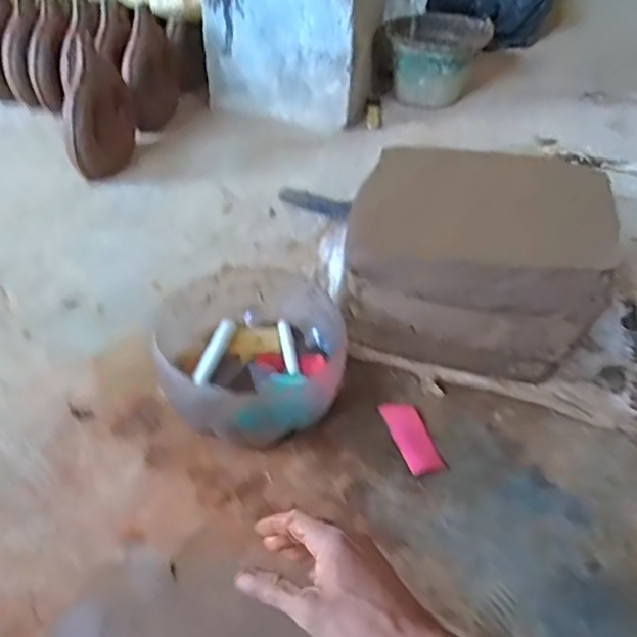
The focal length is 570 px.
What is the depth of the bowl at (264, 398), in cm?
77.2
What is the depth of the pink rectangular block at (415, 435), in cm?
74.6
